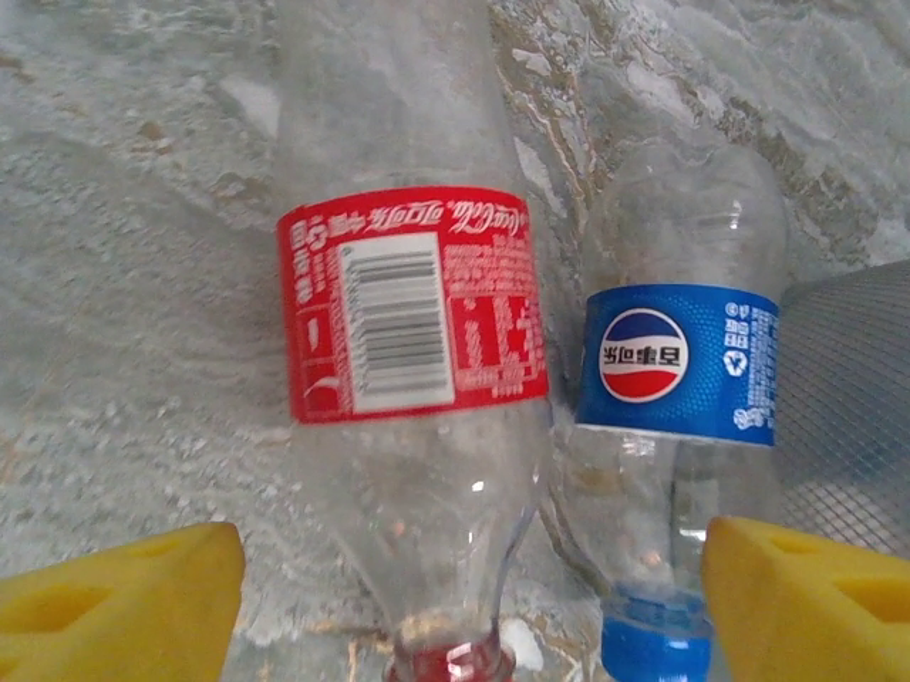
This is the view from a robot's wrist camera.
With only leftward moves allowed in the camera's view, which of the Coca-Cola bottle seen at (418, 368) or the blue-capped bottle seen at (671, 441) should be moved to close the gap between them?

The blue-capped bottle.

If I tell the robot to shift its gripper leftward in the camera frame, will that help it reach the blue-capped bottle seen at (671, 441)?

No.

